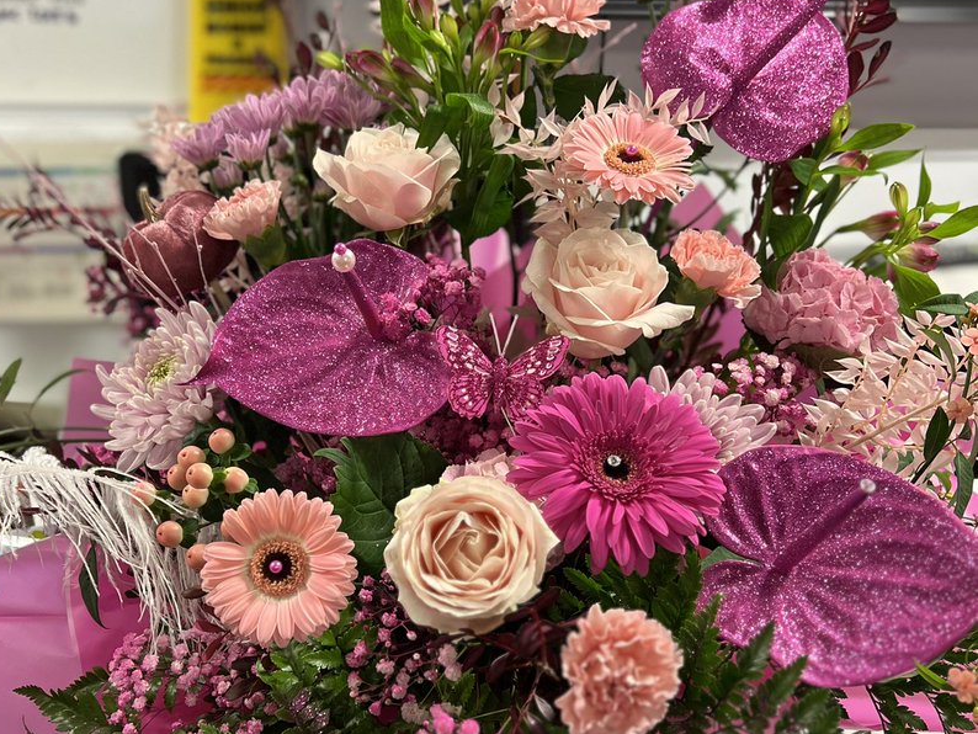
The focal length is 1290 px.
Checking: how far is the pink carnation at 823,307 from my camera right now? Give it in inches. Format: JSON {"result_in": 26.2}
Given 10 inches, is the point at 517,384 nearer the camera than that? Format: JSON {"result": false}
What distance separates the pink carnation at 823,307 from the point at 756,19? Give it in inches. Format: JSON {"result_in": 6.1}
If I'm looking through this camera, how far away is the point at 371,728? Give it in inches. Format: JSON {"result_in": 24.8}
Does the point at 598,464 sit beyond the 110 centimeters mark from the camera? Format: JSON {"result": false}
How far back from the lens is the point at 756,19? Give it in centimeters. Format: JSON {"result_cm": 67.4}
